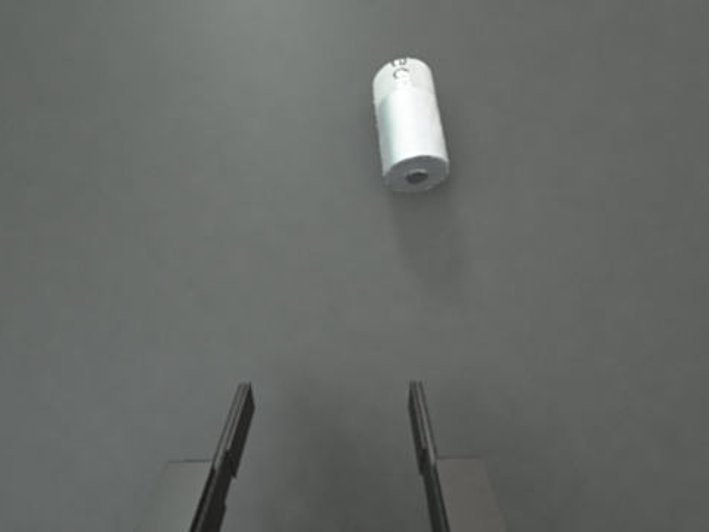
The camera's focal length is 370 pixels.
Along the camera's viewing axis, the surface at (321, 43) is 9.5 inches out.
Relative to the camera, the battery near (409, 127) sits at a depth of 7.0 inches.
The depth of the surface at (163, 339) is 6.7 inches.
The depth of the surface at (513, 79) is 9.3 inches.
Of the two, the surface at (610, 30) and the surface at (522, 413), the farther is the surface at (610, 30).
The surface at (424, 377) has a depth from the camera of 6.7 inches.
